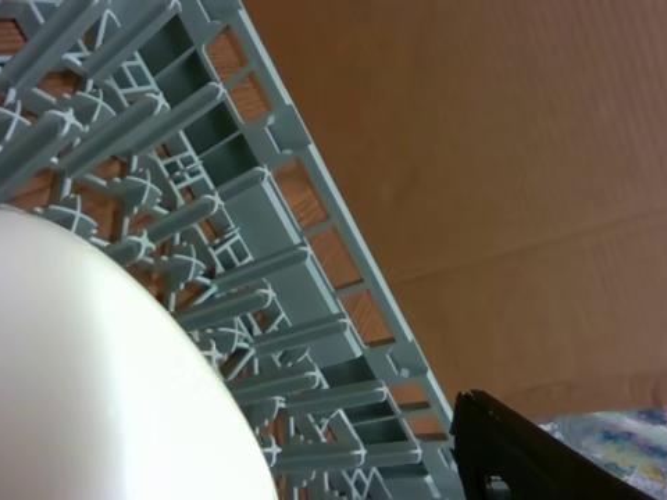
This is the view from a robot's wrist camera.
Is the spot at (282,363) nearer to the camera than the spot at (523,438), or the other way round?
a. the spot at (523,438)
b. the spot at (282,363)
a.
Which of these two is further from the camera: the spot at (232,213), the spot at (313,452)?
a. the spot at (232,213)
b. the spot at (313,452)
a.
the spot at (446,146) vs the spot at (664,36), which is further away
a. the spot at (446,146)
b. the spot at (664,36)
a.
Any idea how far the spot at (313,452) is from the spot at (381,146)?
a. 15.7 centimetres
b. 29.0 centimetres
b.
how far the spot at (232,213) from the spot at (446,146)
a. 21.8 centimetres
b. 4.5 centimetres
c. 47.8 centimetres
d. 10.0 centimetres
a.
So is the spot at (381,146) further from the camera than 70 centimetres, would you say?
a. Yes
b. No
b.
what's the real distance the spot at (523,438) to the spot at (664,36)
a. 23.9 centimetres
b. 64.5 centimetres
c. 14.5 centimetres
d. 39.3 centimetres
d.
